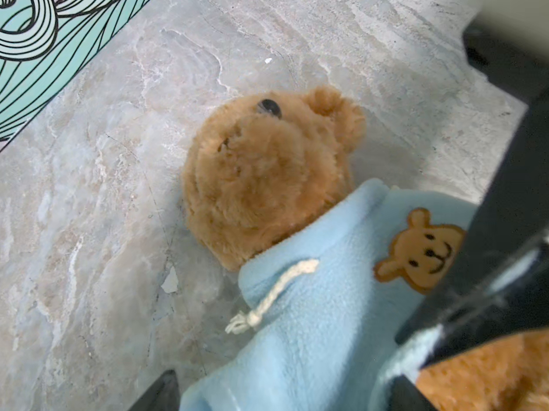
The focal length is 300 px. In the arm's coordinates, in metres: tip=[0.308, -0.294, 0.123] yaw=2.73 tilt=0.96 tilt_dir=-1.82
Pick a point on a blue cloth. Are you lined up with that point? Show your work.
Blue cloth: pixel (279, 409)
Where the gripper would land, going straight down: (284, 382)
Offset right in the image ≈ -0.002 m
Offset up in the image ≈ -0.007 m
Image right, in the arm's axes = (cos(yaw), sin(yaw)) = (cos(2.73), sin(2.73)) = (-0.916, 0.400)
Image up, in the arm's axes = (-sin(yaw), cos(yaw)) = (-0.400, -0.916)
Move = offset right * image right + offset up * image up = -0.002 * (-0.916, 0.400) + (-0.007) * (-0.400, -0.916) = (0.005, 0.006) m
Goal = tip + move = (0.308, -0.294) + (0.005, 0.006) = (0.313, -0.288) m
Length of the move = sqrt(0.005^2 + 0.006^2) = 0.008 m
Lined up (within 0.02 m)? 0.008 < 0.02, so yes
